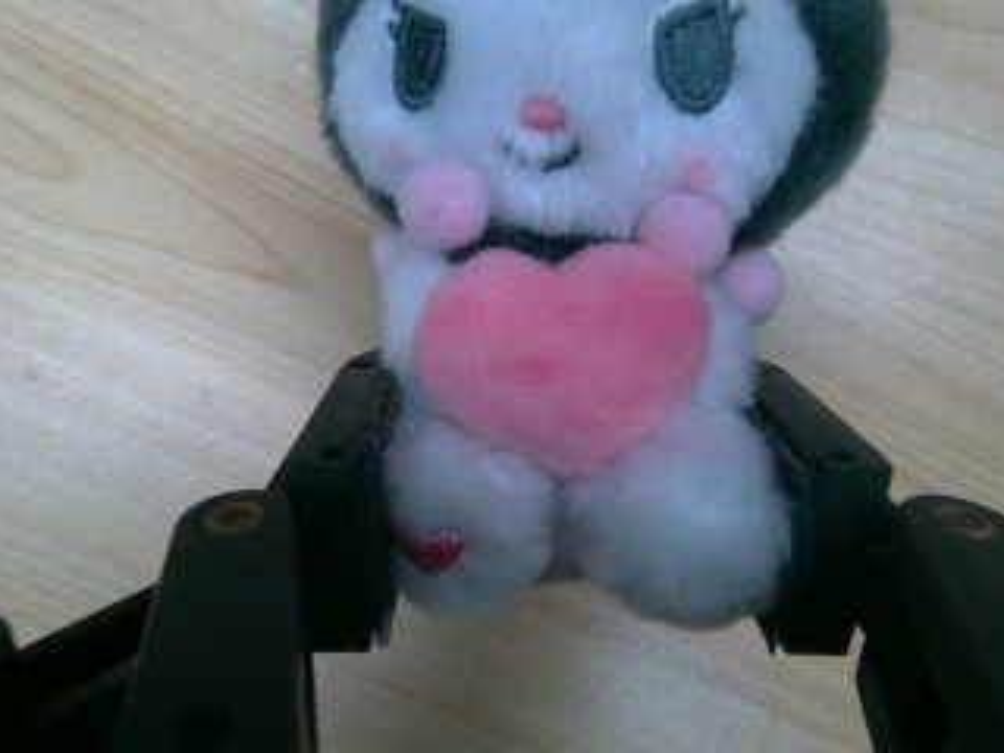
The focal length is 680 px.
the pink heart at (560, 352) depth (from camera) - 6 cm
depth of the small plush toy - 6 cm
